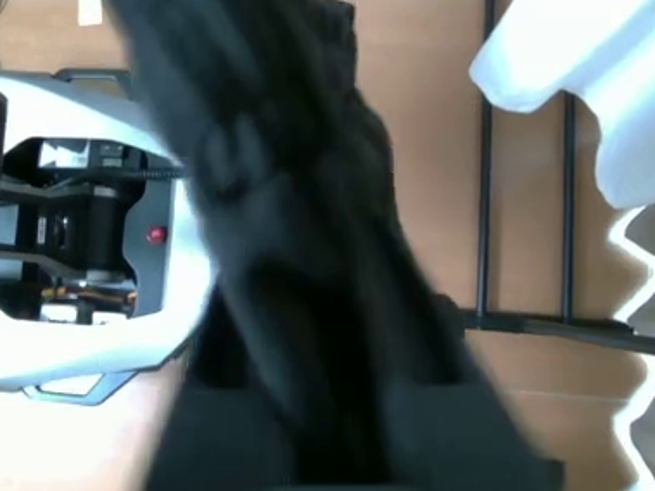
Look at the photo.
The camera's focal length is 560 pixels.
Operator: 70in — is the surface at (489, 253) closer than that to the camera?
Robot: Yes.
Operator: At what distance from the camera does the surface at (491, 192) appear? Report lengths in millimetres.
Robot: I'd estimate 1172mm.
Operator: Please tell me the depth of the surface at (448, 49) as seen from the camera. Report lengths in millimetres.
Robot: 1204mm from the camera.
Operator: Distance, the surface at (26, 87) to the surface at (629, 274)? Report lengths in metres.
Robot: About 1.204m apart.
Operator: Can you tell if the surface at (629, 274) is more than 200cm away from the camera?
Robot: No.
